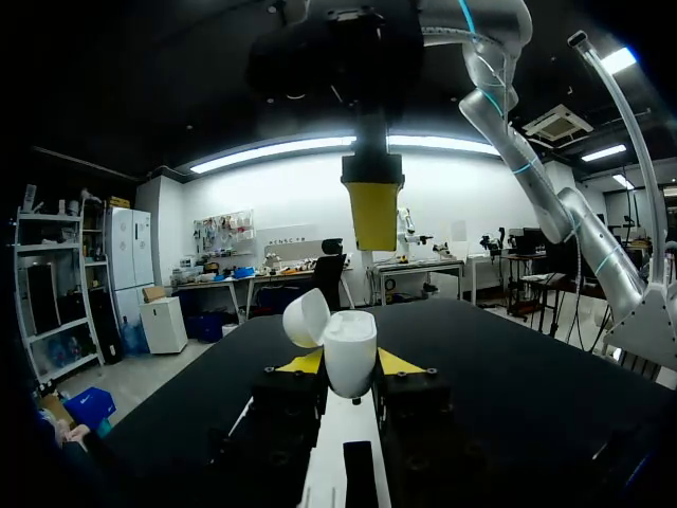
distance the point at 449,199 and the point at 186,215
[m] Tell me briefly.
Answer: 4.3 m
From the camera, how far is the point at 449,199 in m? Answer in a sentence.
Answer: It's about 3.1 m away.
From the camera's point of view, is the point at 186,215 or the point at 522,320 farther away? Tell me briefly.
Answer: Farther: the point at 186,215
